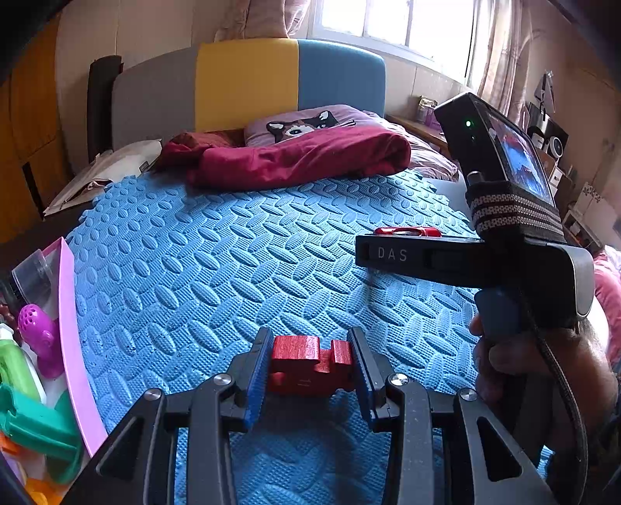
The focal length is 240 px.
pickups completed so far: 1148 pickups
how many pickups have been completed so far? 1148 pickups have been completed so far.
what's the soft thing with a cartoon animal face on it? a pillow
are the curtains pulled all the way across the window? no, the window is uncovered and letting light in.
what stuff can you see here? a bed, a blue mat, a red block, a gripper, a hand, a pink-edged bin of toys, a window and curtains
What's the camera's distance to the blue foam mat at (194, 253)? [millimeters] Roughly 187 millimetres
Looking at this photo, what's the depth of the spot at (302, 347)? [millimeters] Roughly 105 millimetres
